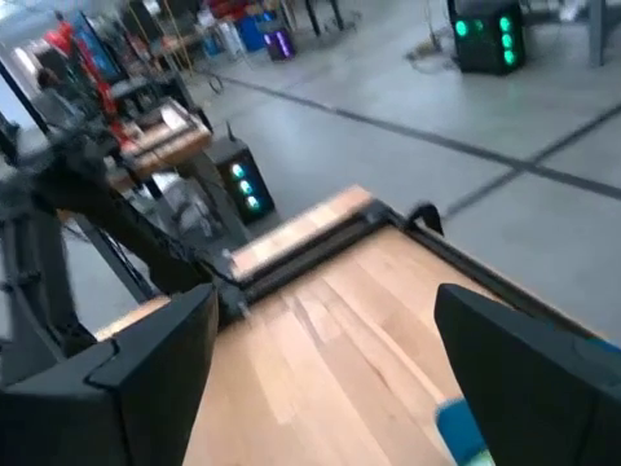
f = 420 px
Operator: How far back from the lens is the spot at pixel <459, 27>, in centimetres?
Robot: Approximately 337.2 cm.
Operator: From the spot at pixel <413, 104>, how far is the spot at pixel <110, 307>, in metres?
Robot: Approximately 2.688 m.
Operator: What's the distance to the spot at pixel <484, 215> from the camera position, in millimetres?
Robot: Approximately 2054 mm.
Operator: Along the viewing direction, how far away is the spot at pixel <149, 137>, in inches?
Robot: Approximately 81.7 in.
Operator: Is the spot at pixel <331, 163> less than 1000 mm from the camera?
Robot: Nope.
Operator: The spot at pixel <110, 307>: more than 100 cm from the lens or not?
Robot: Yep.
